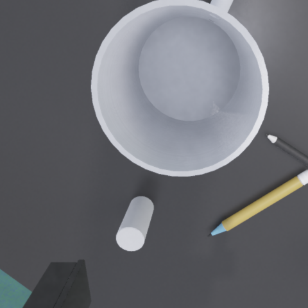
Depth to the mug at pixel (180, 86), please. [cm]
26.6
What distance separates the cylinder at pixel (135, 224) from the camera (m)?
0.267
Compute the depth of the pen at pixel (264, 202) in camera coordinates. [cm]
28.5
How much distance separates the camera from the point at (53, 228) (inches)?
13.4
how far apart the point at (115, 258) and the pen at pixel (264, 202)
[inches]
6.4
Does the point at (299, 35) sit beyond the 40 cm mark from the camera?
No.
